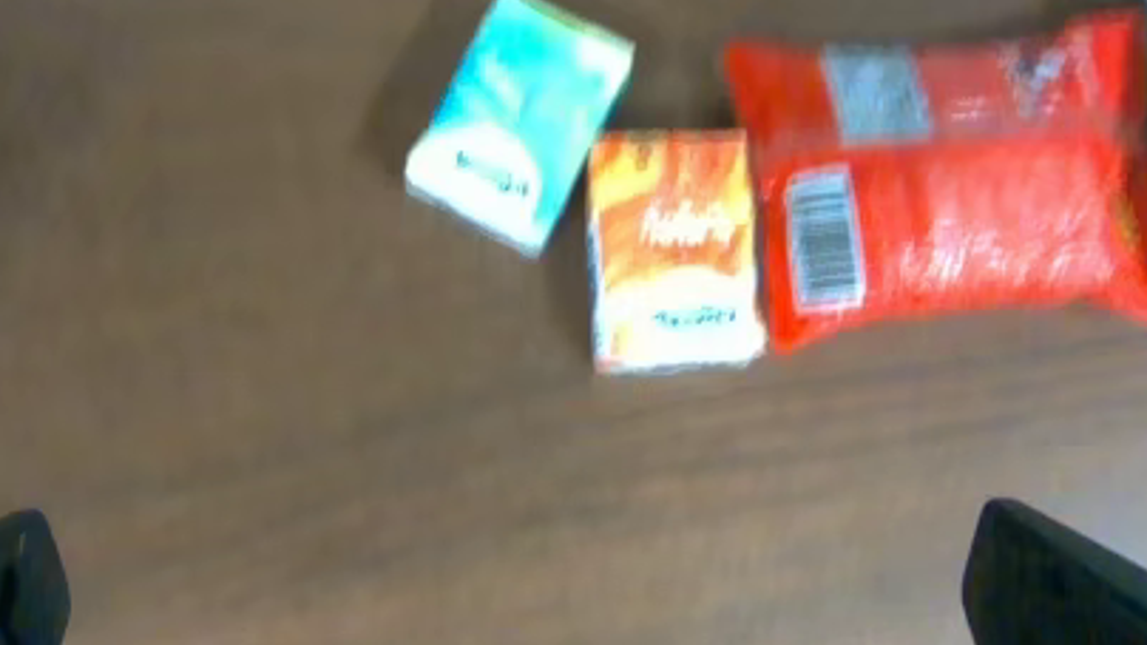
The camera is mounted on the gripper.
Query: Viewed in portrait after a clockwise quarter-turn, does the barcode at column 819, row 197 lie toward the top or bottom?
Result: bottom
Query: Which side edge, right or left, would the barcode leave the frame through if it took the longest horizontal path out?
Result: left
